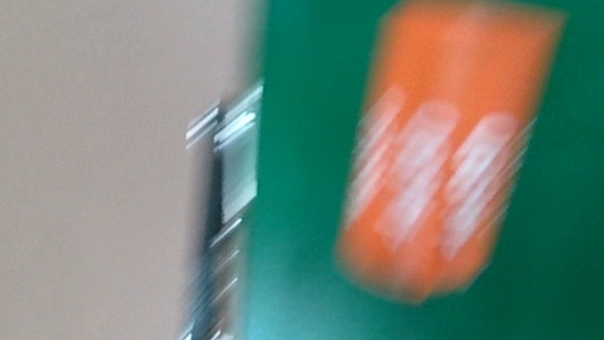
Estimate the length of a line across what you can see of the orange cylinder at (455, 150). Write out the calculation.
Physical span ≈ 5.4 cm
Endpoints: (361, 127), (516, 166)
Span in the image = √((516 - 361)² + (166 - 127)²) = 160 px
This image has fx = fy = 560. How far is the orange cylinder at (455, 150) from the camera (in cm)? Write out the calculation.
Distance = focal length × physical span / span in the image = 560 × 5.4 / 160 = 18.9 cm
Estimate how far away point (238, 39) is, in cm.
26.3
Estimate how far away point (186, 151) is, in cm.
28.7
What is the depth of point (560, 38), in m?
0.17
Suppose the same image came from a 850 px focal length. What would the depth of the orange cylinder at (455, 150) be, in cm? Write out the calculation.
Distance = focal length × physical span / span in the image = 850 × 5.4 / 160 = 28.7 cm
